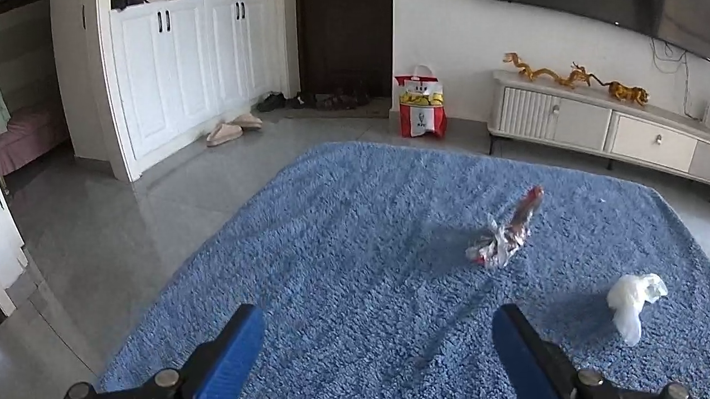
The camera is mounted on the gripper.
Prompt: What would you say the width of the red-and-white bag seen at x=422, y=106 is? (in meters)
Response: 0.24

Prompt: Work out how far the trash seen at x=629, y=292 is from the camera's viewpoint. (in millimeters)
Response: 219

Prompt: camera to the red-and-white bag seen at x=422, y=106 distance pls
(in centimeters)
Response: 174

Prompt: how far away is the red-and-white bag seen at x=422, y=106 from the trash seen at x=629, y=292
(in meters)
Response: 1.65

